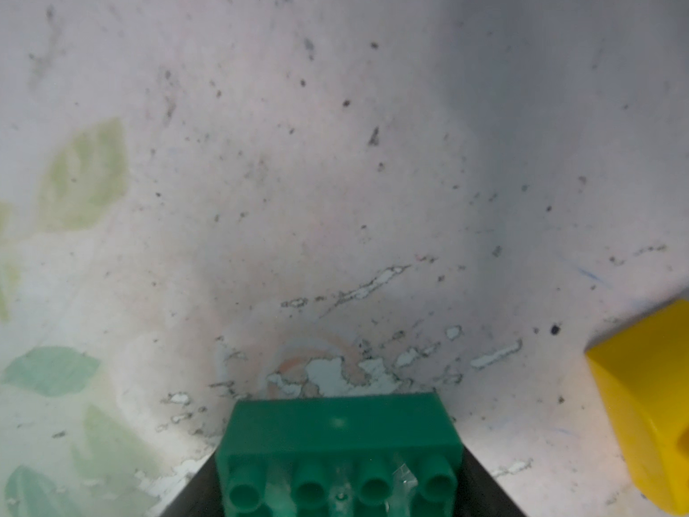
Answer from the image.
Q: depth from camera for pixel (114, 385)
(a) 8.7 cm
(b) 12.5 cm
A: a
Q: How far is pixel (114, 385) located from pixel (435, 227)?
(a) 6.1 cm
(b) 10.3 cm
A: b
Q: i need the depth for pixel (435, 227)
(a) 4.9 cm
(b) 1.7 cm
(c) 2.9 cm
(d) 8.3 cm
A: d
Q: Could you estimate how far pixel (530, 256) is from the camera?
(a) 8.7 cm
(b) 14.9 cm
A: a
Q: Q: distance between pixel (242, 408) and pixel (530, 256)?
(a) 15.5 cm
(b) 25.6 cm
(c) 9.4 cm
A: c
Q: i need the depth for pixel (605, 55)
(a) 1.5 cm
(b) 7.7 cm
(c) 2.6 cm
(d) 4.4 cm
A: b
Q: Depth of pixel (242, 408) from the viewer?
(a) 8.6 cm
(b) 17.0 cm
A: a
Q: What's the distance from my viewpoint to pixel (122, 59)?
(a) 15.0 cm
(b) 6.9 cm
A: b
